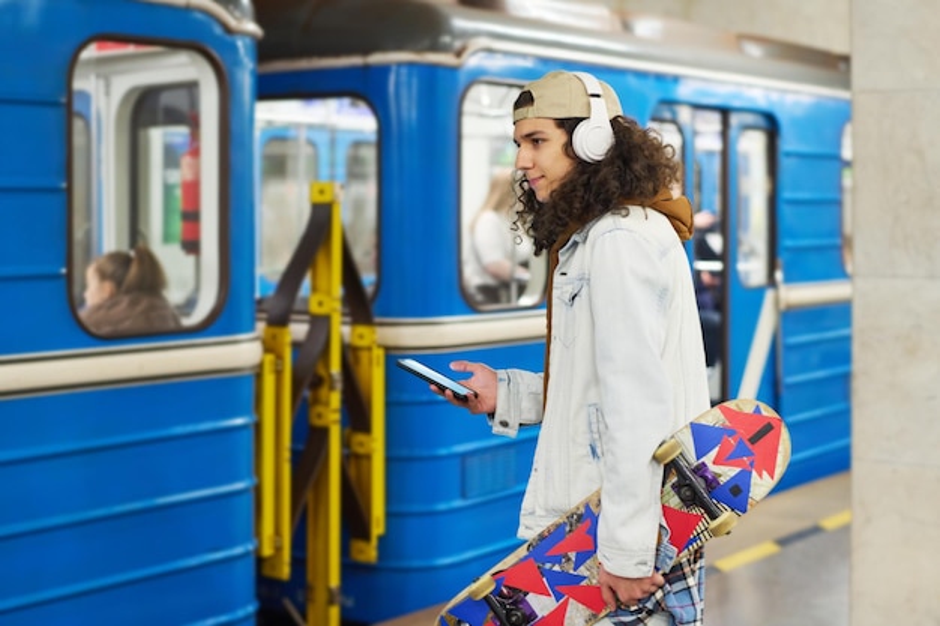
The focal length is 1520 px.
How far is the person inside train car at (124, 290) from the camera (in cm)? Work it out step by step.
Endpoints: (79, 315), (178, 315)
True size ≈ 29.0 cm
Size in the image = 178 - 79 = 99 px
Distance from the camera = focal length * true size / size in the image = 1520 * 29.0 / 99 = 445.3 cm
